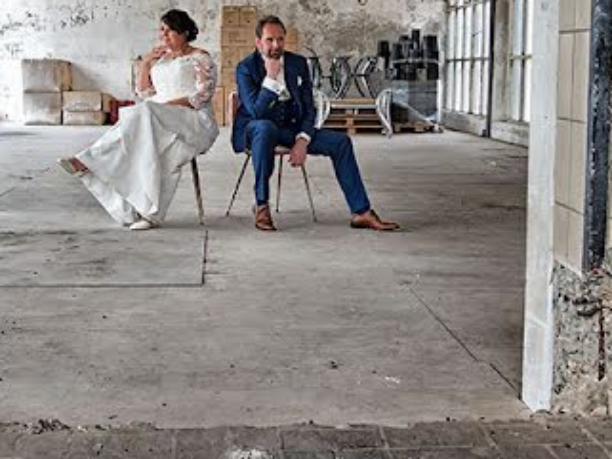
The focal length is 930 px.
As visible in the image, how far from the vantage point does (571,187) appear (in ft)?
8.69

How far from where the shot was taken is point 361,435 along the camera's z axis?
8.51ft

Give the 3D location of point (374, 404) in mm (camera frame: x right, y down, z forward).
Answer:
(190, 508, 2840)

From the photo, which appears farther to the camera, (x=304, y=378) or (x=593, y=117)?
(x=304, y=378)

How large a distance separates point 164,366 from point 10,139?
10389 mm

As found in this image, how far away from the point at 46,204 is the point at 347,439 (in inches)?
180

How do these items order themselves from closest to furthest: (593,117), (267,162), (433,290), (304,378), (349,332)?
(593,117) → (304,378) → (349,332) → (433,290) → (267,162)

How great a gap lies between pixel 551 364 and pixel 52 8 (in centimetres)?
1591

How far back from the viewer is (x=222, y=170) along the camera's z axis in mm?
9153

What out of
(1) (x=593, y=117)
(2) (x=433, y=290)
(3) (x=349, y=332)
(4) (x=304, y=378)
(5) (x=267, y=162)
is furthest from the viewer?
(5) (x=267, y=162)

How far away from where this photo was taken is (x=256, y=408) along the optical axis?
2766 mm

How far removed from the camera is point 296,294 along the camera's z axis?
4.15 meters

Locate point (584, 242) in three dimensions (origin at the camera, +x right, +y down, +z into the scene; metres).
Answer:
(0.73, 0.03, 2.58)

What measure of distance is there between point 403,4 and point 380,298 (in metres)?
14.0

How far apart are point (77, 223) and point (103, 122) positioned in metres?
10.9

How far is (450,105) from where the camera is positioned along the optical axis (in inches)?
650

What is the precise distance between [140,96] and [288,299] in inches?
98.4

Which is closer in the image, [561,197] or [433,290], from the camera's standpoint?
[561,197]

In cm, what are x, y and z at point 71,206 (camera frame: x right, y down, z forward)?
(-170, -17, 655)

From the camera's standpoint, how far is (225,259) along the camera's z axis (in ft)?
15.9

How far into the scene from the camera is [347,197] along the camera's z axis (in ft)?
19.4

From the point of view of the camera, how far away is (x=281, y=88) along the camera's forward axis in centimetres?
581

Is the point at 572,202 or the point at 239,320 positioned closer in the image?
the point at 572,202
